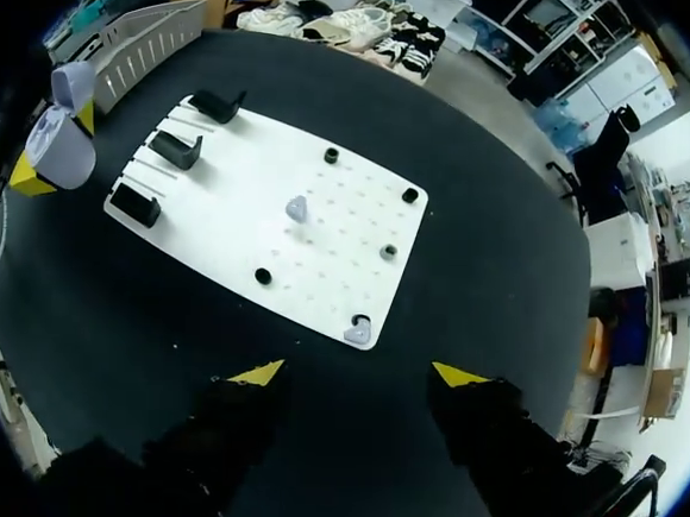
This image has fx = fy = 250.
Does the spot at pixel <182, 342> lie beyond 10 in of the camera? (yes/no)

no

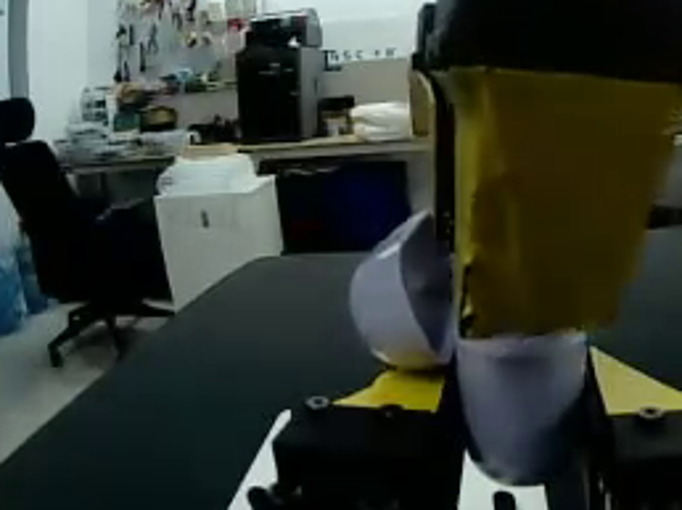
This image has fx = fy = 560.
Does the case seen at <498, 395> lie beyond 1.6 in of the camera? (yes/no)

yes

